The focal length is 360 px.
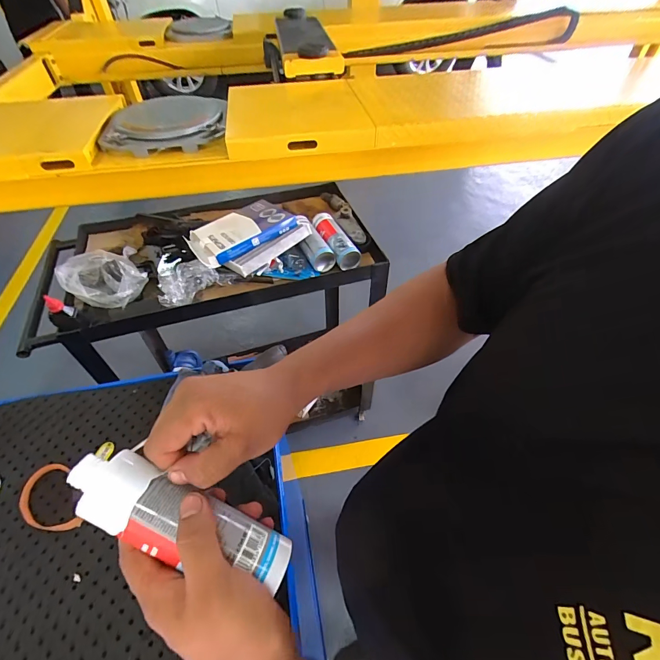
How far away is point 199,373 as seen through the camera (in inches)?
22.77

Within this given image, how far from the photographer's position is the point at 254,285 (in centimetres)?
92.3

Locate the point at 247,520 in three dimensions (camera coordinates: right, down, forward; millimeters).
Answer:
(-63, 146, 276)

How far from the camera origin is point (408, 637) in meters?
0.351

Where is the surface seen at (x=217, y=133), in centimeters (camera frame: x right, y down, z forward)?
(-34.2, -59.9, 109.7)

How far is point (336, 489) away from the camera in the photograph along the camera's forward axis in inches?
55.28

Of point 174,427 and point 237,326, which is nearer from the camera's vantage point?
point 174,427

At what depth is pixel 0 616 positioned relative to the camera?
389 mm

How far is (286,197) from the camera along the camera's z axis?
4.140ft

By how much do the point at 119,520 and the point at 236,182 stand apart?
3.600ft

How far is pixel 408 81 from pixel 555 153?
1.906 feet

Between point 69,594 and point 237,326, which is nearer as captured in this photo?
point 69,594

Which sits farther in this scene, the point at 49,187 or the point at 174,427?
the point at 49,187

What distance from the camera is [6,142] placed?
1510 mm

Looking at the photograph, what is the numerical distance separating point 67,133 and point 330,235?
1.337 meters

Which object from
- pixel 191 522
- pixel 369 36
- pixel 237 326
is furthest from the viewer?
pixel 369 36

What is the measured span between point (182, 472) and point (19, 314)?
1202 millimetres

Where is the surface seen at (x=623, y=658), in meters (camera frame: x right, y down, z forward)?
(0.113, 0.126, 0.138)

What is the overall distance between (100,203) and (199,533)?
125.1cm

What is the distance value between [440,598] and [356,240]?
837 millimetres

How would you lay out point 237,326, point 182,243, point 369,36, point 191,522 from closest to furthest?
1. point 191,522
2. point 182,243
3. point 237,326
4. point 369,36

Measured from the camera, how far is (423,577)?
38.2 cm

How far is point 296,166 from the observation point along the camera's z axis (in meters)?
1.131
